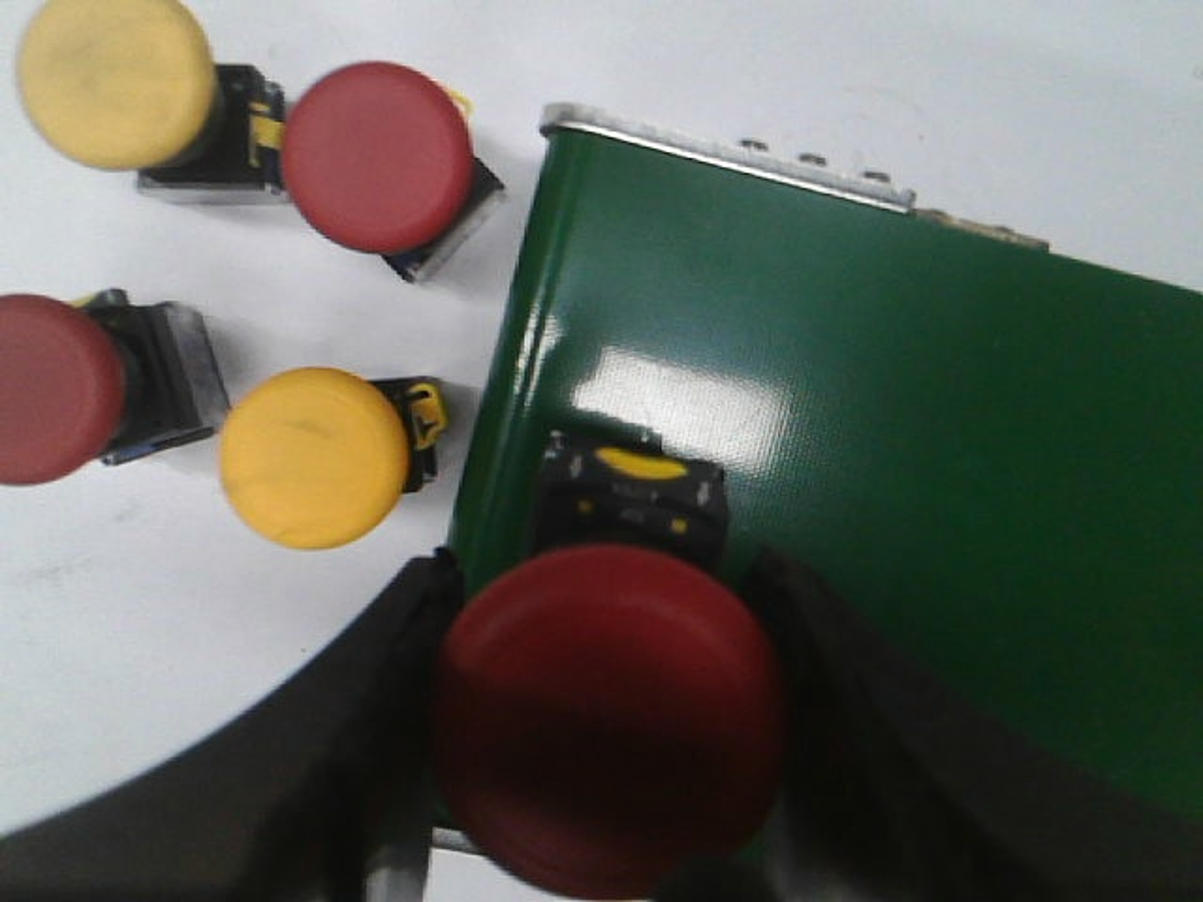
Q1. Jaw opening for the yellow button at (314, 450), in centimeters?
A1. 3.8 cm

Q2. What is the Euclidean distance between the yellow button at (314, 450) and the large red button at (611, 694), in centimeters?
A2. 11.0 cm

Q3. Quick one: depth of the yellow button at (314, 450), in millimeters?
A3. 189 mm

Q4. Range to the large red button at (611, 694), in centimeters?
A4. 10.0 cm

